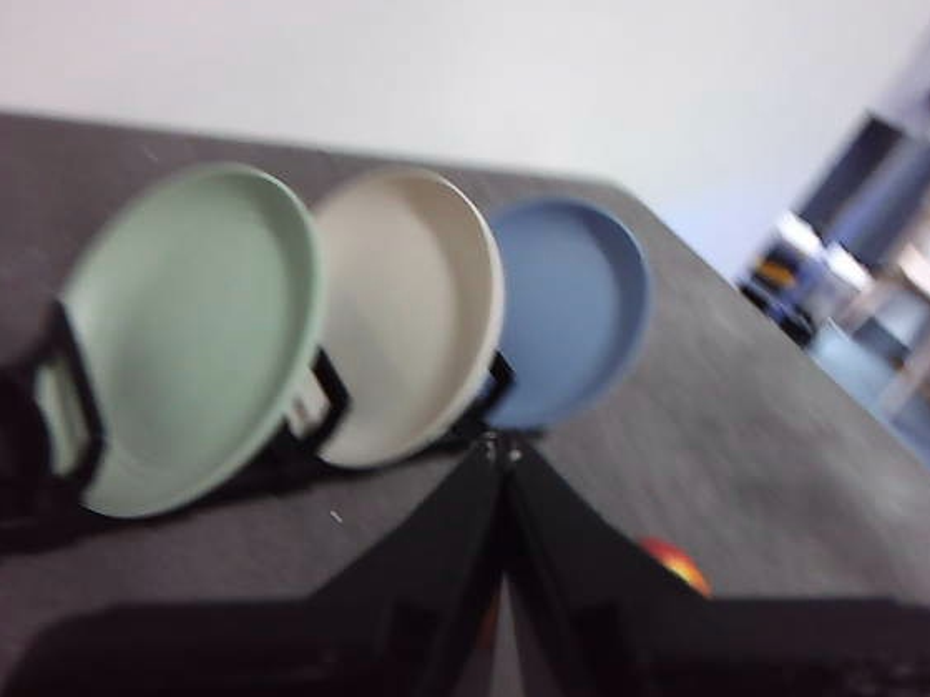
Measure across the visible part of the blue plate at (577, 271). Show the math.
Real size ≈ 17.7 cm
Opposite edges: (568, 415), (572, 199)
Size in pixels = √((572 - 568)² + (415 - 199)²) = 216 px
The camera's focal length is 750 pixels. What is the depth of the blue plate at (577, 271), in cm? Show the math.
Depth = focal length × real size / size in pixels = 750 × 17.7 / 216 = 61.5 cm
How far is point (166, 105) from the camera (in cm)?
73.4
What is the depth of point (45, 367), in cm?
44.4
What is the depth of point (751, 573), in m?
0.624
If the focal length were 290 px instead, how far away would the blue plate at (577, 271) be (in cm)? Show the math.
Depth = focal length × real size / size in pixels = 290 × 17.7 / 216 = 23.8 cm
